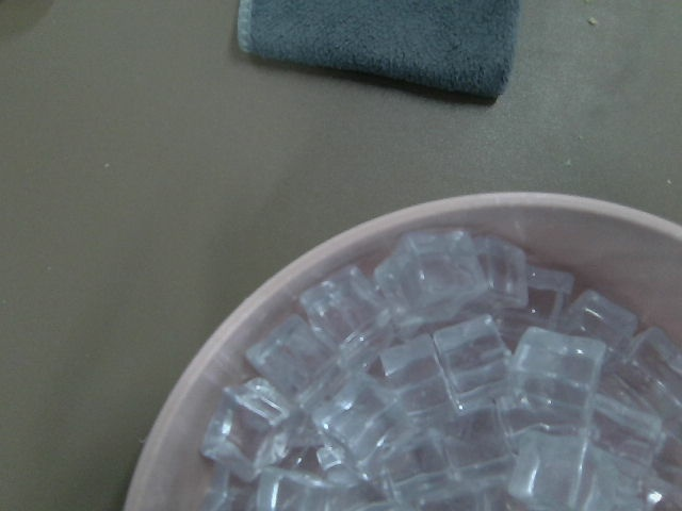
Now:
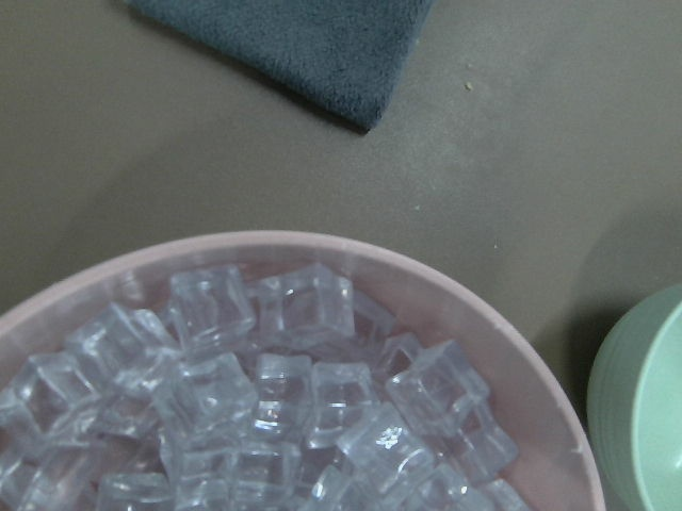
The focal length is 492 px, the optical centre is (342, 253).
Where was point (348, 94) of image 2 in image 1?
[469, 67]
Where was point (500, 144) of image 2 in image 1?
[645, 70]
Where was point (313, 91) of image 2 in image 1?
[433, 76]
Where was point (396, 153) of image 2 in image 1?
[531, 113]
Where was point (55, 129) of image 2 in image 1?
[216, 180]
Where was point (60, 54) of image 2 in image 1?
[205, 115]
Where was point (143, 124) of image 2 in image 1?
[285, 155]
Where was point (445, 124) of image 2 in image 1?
[577, 67]
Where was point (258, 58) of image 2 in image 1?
[373, 62]
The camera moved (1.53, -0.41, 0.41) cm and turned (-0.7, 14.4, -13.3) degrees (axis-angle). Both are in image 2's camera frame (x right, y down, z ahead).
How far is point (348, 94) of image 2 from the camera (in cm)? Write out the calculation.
Same point in image 1: (469, 67)
Lens distortion: small
Without the rotation = (469, 67) rotated by (0.7, -14.4, 13.3) degrees = (382, 87)
Parallax in x = 382 − 348 = 34 px
Pixels from centre = 382 − 342 = 40 px
Depth = (focal length × move right − pixels from centre × move ahead) / parallax = (492 × 1.53 − 40 × 0.41) / 34 = (752.76 − 16.4) / 34 = 736.36 / 34 = 21.7 cm
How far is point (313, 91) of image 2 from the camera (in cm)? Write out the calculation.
Same point in image 1: (433, 76)
Lens distortion: small
Without the rotation = (433, 76) rotated by (0.7, -14.4, 13.3) degrees = (348, 85)
Parallax in x = 348 − 313 = 35 px
Pixels from centre = 348 − 342 = 6 px
Depth = (focal length × move right − pixels from centre × move ahead) / parallax = (492 × 1.53 − 6 × 0.41) / 35 = (752.76 − 2.46) / 35 = 750.3 / 35 = 21.4 cm
